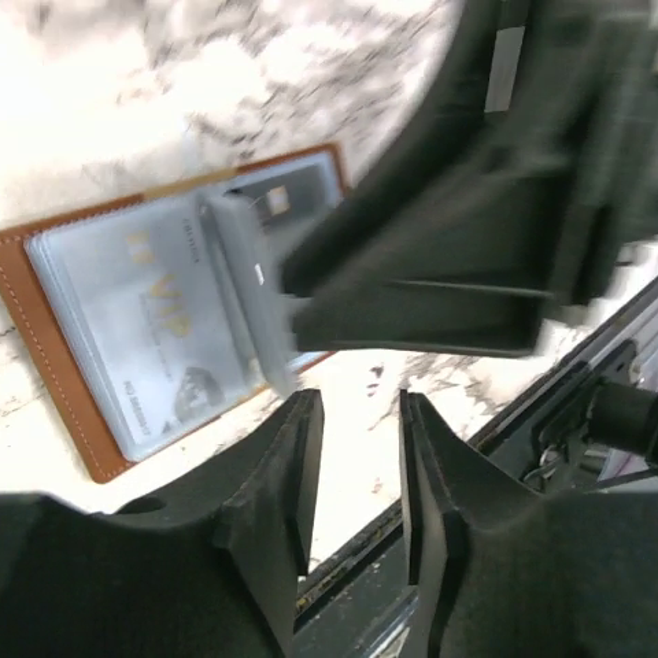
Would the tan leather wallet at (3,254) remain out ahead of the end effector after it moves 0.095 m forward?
No
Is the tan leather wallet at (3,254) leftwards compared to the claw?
Yes
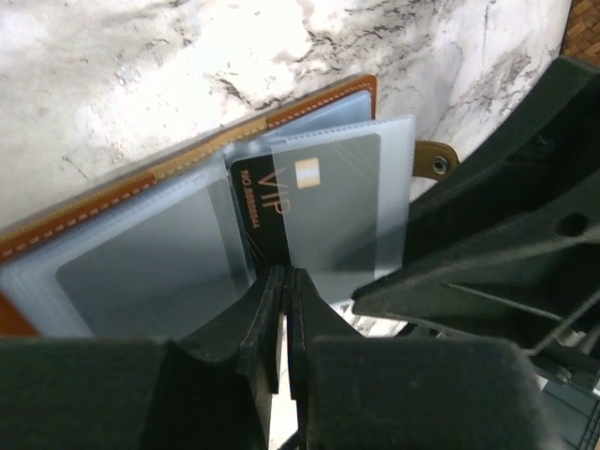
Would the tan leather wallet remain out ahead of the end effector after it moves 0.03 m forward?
Yes
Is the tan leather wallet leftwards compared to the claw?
No
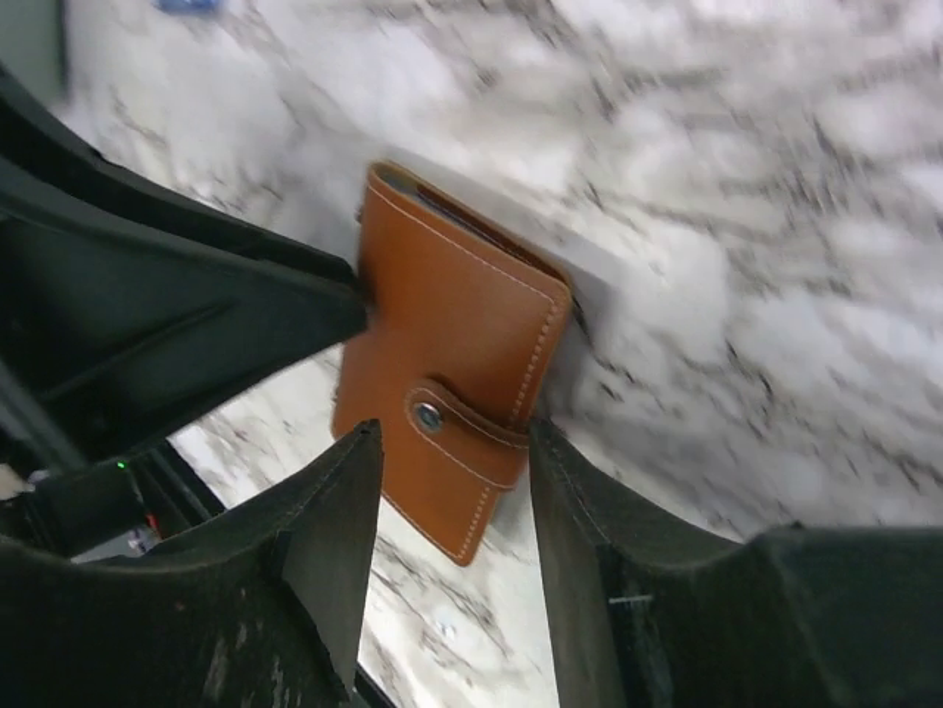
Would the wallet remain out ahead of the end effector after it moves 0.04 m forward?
No
